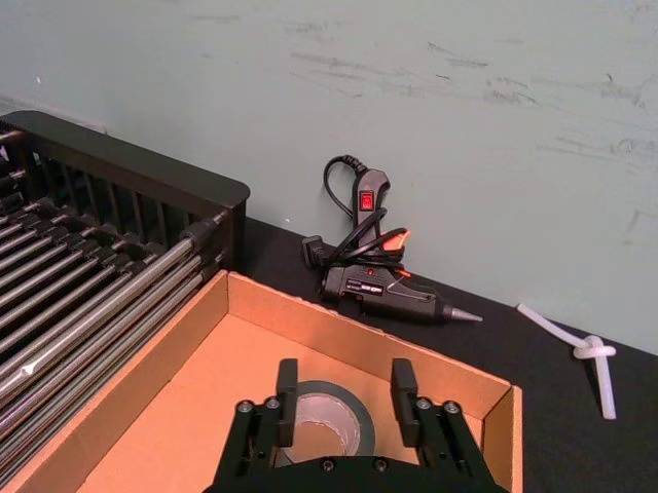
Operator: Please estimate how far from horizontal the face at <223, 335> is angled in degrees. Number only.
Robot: 1
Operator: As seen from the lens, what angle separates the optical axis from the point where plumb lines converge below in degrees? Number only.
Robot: 53
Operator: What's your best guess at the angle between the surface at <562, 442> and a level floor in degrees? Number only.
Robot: 0
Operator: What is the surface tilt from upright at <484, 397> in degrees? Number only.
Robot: 2
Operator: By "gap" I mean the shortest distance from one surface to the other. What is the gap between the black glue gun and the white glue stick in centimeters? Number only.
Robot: 2.7
